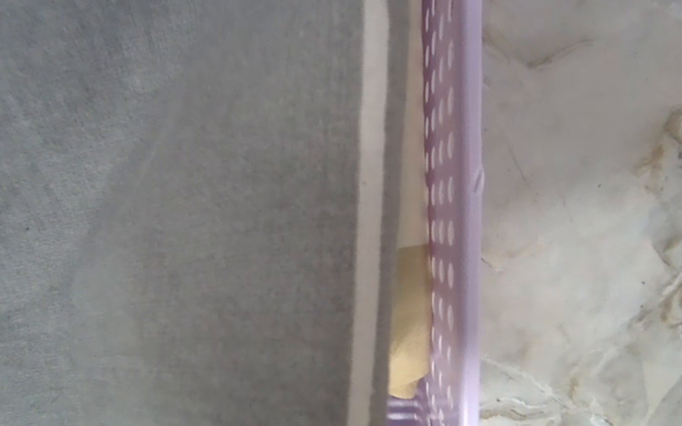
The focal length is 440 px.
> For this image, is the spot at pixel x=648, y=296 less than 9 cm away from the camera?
no
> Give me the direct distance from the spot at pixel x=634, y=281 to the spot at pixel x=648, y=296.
1.0 cm
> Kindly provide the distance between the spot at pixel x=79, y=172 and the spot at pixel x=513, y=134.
19.5 cm
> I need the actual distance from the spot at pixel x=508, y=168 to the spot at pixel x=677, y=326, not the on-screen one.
11.3 cm
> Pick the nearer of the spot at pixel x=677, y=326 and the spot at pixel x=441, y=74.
the spot at pixel x=441, y=74
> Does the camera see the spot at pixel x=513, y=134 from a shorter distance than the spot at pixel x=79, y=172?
no
